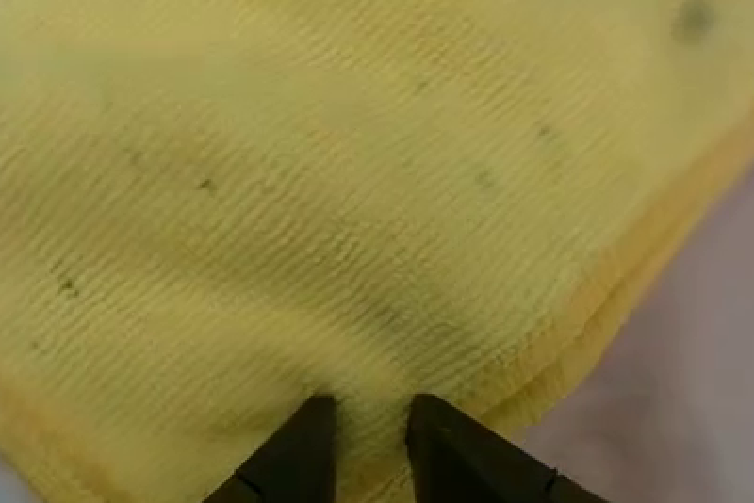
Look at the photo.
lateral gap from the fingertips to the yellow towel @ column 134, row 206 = left: 0.039 m
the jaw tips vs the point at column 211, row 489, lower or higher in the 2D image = higher
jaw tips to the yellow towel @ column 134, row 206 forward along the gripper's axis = 0.006 m
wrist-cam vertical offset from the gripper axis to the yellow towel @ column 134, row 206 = up: 0.039 m
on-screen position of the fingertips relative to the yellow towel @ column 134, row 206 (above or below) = below
